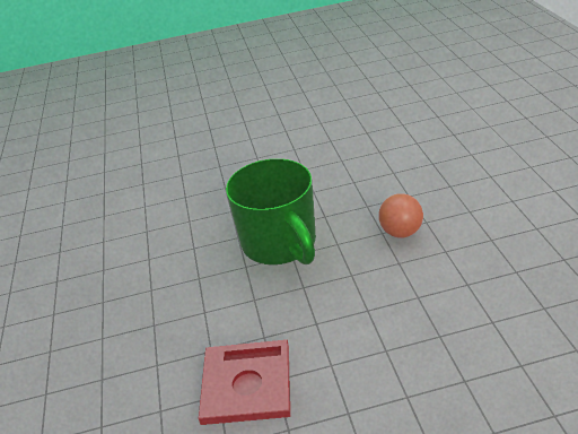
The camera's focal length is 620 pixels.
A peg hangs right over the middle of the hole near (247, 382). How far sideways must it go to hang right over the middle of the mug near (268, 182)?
168 millimeters
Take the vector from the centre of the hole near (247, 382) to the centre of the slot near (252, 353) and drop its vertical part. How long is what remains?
26 millimeters
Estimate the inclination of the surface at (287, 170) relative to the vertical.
2 degrees
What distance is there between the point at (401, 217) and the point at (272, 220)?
113 millimeters
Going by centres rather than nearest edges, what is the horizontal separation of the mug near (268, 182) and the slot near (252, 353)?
142 millimeters
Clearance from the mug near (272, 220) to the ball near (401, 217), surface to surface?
58 millimeters
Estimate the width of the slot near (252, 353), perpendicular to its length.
9 millimeters
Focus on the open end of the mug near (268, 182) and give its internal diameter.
74 millimeters
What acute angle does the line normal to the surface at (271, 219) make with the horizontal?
2 degrees
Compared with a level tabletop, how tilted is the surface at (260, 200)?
88 degrees
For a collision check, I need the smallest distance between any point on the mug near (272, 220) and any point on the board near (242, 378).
71 millimeters
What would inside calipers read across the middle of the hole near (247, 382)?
22 millimeters
